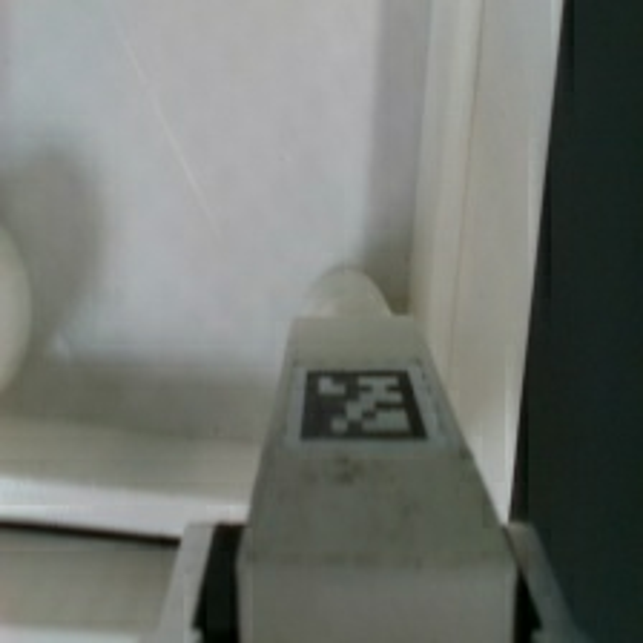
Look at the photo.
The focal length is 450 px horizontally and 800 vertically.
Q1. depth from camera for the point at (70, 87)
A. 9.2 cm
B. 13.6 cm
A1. B. 13.6 cm

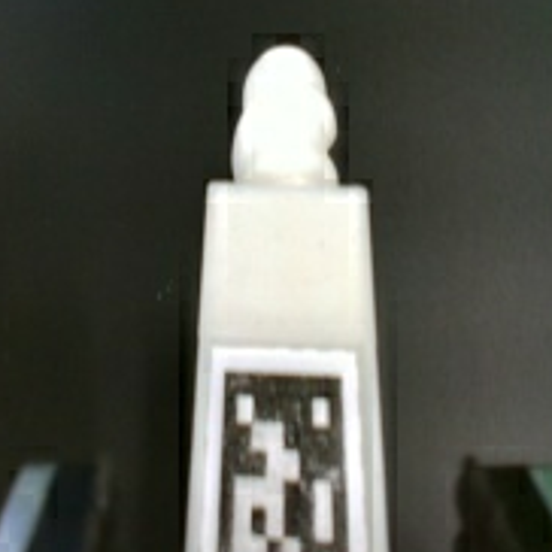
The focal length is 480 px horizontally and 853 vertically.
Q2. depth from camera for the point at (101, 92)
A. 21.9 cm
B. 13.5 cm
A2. B. 13.5 cm

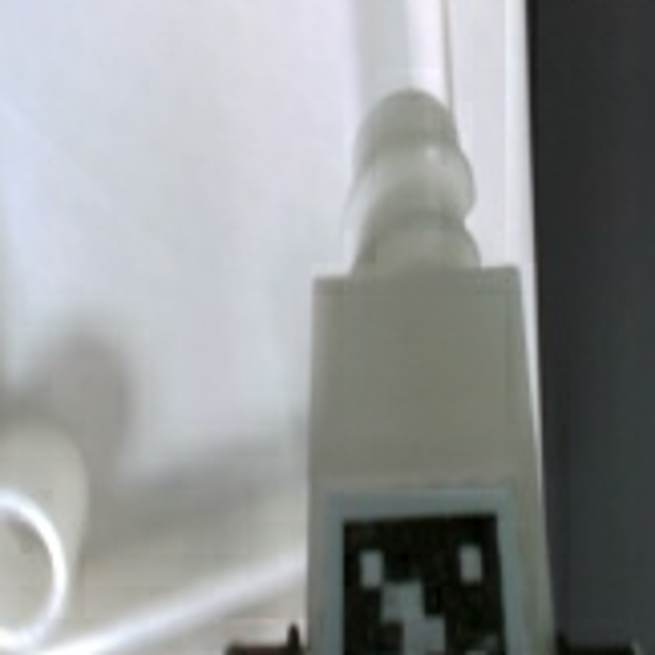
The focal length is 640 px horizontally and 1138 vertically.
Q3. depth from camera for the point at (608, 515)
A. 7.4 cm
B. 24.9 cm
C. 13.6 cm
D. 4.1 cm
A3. B. 24.9 cm

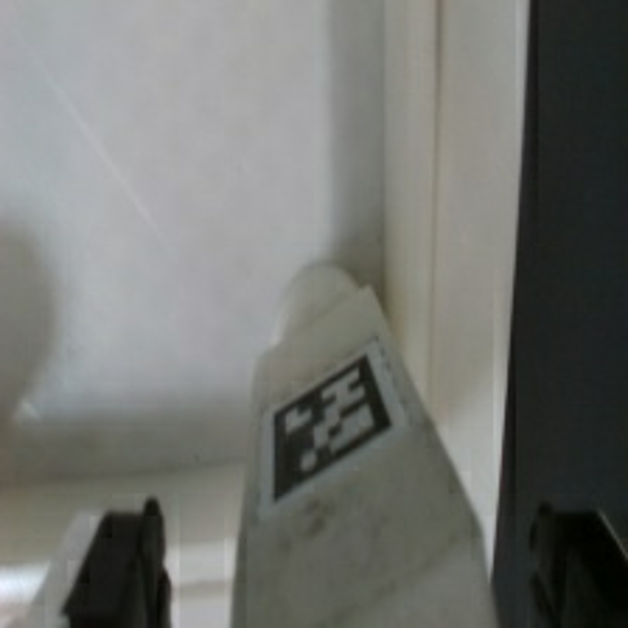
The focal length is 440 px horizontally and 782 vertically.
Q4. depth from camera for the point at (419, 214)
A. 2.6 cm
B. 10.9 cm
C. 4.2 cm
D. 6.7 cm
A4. B. 10.9 cm

